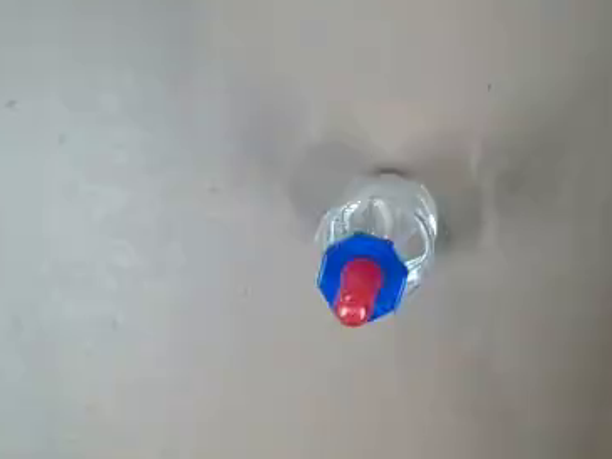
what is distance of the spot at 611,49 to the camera about 0.307m
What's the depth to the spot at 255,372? about 0.395m
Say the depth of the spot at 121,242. about 0.394m
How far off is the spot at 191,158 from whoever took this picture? about 0.371m
